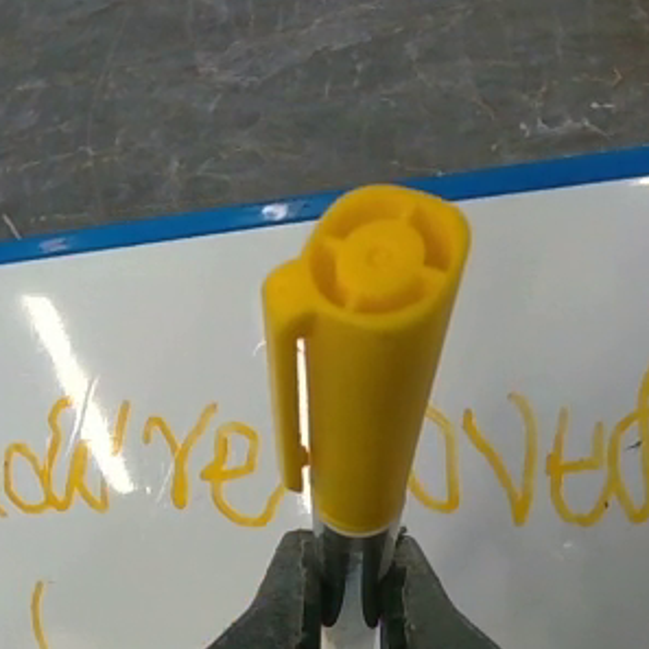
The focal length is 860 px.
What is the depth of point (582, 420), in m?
0.190
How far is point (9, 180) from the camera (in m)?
0.467
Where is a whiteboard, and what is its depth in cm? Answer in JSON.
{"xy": [38, 409], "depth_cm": 23.2}
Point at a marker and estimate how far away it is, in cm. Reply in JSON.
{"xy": [368, 289], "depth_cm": 6.2}
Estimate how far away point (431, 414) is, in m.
0.200
